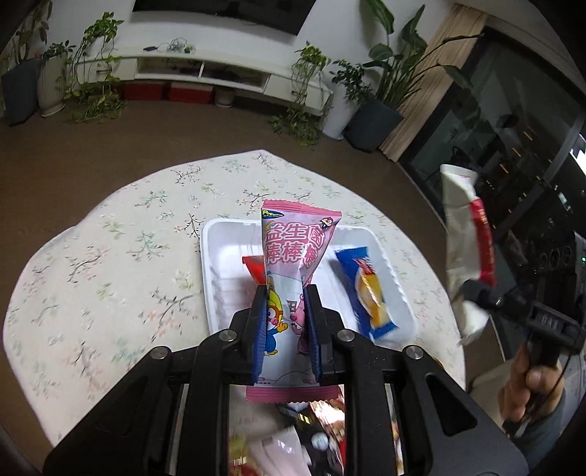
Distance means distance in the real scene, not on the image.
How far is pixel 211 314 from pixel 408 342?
30.9cm

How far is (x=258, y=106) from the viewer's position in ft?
5.647

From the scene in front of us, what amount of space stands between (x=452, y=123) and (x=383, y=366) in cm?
307.6

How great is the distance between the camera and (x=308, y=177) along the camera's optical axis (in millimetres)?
477

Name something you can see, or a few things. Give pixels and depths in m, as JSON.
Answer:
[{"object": "pink snack packet", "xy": [293, 253], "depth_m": 0.121}, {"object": "blue-wrapped cake", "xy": [366, 289], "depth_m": 0.294}, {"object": "low white TV cabinet", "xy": [205, 70], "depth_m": 1.305}, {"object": "white tray", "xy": [212, 264], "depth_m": 0.254}, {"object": "floral cloth", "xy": [110, 264], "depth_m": 0.212}, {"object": "red packet", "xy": [253, 269], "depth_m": 0.232}]

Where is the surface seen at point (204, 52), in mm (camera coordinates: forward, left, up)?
(1218, 621, 1402)

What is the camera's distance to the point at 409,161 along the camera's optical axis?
2.400m

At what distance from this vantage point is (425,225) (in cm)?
176.8

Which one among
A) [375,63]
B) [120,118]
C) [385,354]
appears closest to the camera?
[385,354]

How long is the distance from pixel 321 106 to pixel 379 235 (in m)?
1.625

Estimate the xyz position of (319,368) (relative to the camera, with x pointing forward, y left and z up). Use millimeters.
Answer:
(66, -11, -45)

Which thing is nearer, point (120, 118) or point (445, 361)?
point (445, 361)

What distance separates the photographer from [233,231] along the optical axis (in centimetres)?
29.0

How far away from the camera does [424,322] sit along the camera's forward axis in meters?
0.348

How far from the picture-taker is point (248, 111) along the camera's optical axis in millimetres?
1664

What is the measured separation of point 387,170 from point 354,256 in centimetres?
211.4

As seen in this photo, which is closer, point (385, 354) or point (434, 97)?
point (385, 354)

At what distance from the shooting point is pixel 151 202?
286 millimetres
